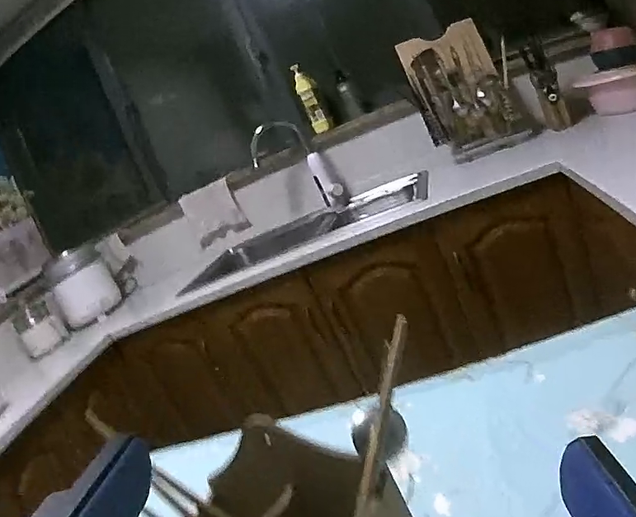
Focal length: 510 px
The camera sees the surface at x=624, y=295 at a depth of 90.4 cm.
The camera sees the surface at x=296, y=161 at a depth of 181.9 cm.
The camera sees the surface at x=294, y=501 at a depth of 30.3 cm.
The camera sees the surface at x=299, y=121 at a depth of 189.7 cm.
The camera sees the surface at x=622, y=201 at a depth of 70.3 cm.
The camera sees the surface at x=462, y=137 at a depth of 151.0 cm.
